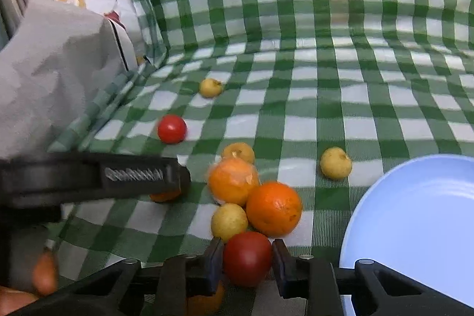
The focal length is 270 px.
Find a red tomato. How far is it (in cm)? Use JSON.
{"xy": [247, 259], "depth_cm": 12.2}
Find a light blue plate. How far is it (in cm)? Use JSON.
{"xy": [449, 228], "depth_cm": 18.9}
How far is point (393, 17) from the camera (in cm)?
40.3
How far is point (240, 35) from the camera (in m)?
0.49
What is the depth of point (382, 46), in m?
0.44
